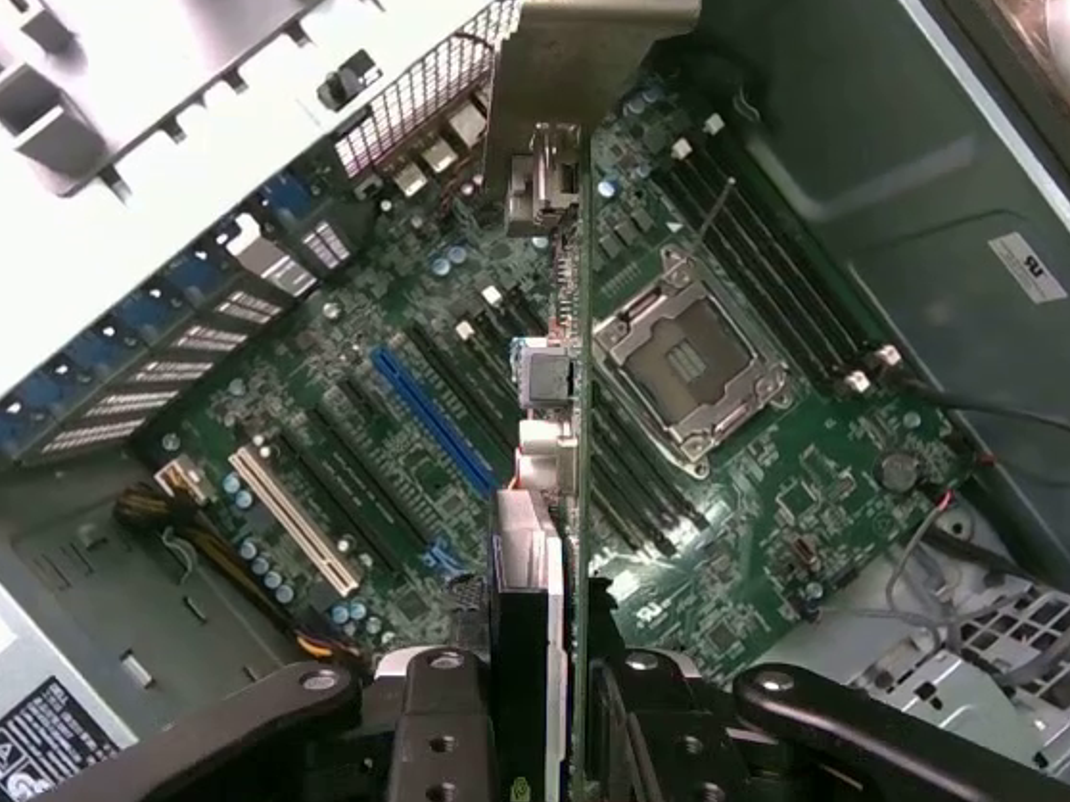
Quick check: width of the CPU socket in meters? Tell me briefly.
=> Roughly 0.083 metres.
